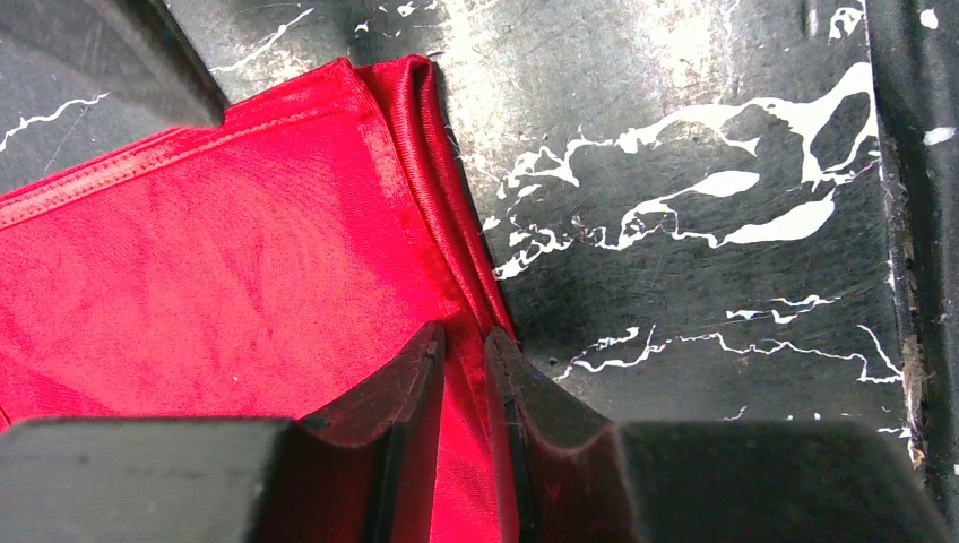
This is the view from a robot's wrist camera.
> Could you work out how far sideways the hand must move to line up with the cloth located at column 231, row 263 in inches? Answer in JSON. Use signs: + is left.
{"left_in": 3.0}
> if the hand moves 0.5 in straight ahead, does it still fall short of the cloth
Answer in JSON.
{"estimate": true}
